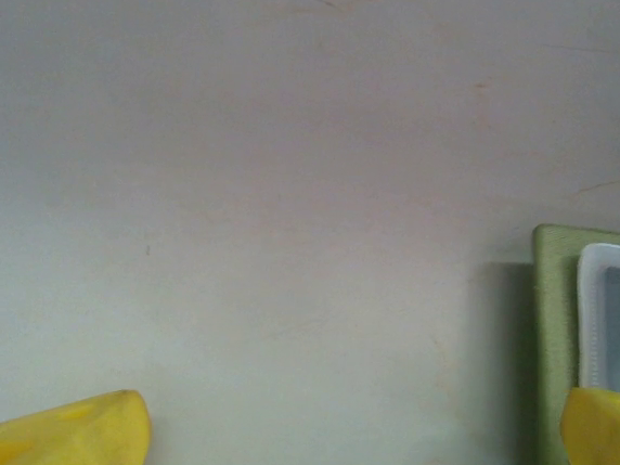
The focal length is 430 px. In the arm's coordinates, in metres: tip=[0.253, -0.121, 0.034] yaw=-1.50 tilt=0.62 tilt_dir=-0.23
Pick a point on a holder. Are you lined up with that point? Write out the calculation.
Holder: at (553, 373)
Spot straight below the gripper: (338, 394)
Error right in the image ≈ 0.052 m
Error up in the image ≈ 0.006 m
Image right, in the arm's axes = (cos(yaw), sin(yaw)) = (cos(-1.50), sin(-1.50)) = (0.071, -0.997)
Image up, in the arm's axes = (-sin(yaw), cos(yaw)) = (0.997, 0.071)
Move = error right × image right + error up × image up = 0.052 × (0.071, -0.997) + 0.006 × (0.997, 0.071) = (0.010, -0.051) m
New position = tip + move = (0.253, -0.121) + (0.010, -0.051) = (0.263, -0.172) m
Distance to move = √(0.010² + (-0.051)²) = 0.052 m
Lined up (within 0.02 m)? 0.052 ≥ 0.02, so no
